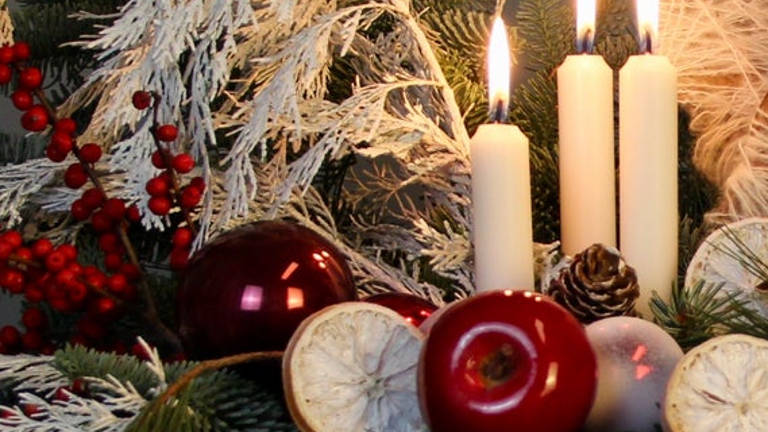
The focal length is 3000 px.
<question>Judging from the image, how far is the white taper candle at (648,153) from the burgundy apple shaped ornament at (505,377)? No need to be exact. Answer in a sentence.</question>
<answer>The white taper candle at (648,153) and the burgundy apple shaped ornament at (505,377) are 0.2 m apart.</answer>
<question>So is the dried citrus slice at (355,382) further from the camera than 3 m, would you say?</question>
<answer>No.</answer>
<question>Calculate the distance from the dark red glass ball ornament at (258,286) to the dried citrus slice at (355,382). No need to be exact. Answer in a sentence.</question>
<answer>The distance separating the dark red glass ball ornament at (258,286) and the dried citrus slice at (355,382) is roughly 0.1 m.</answer>
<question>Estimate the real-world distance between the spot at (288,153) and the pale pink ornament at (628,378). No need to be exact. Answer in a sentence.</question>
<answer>The direct distance between the spot at (288,153) and the pale pink ornament at (628,378) works out to 0.3 m.</answer>
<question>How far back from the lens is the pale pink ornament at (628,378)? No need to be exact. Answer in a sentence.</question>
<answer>From the lens, the pale pink ornament at (628,378) is about 1.3 m away.</answer>
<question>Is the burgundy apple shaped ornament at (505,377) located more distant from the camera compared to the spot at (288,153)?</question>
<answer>No.</answer>
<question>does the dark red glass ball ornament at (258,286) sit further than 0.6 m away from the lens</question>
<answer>Yes.</answer>
